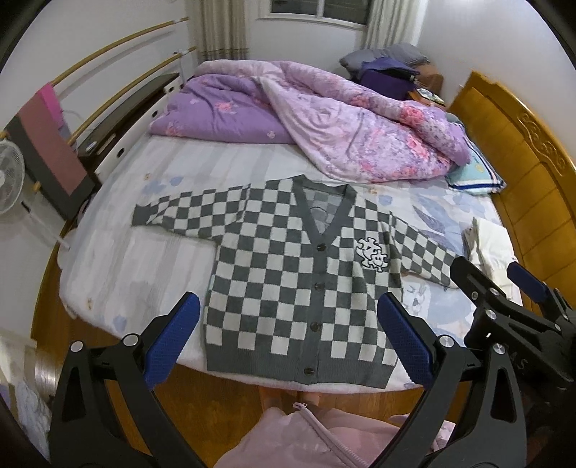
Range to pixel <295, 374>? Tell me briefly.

About 475 mm from the camera.

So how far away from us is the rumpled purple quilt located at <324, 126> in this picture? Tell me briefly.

848 mm.

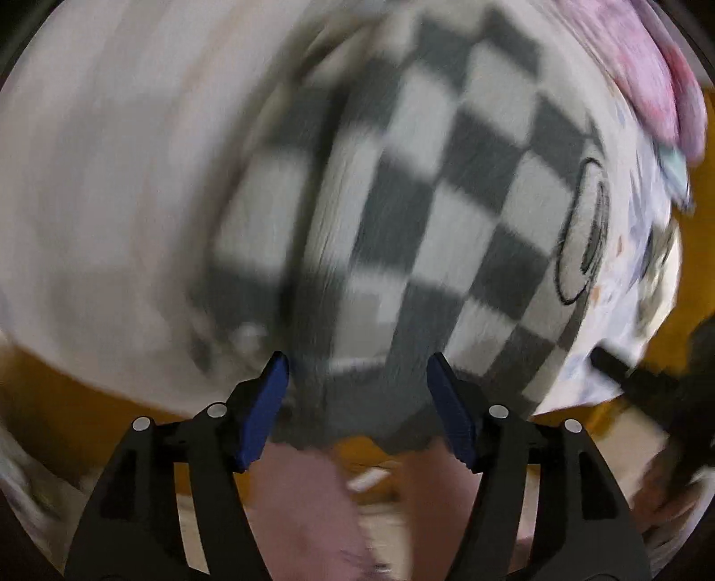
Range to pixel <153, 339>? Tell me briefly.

About 190 mm from the camera.

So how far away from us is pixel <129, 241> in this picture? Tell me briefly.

164 mm.

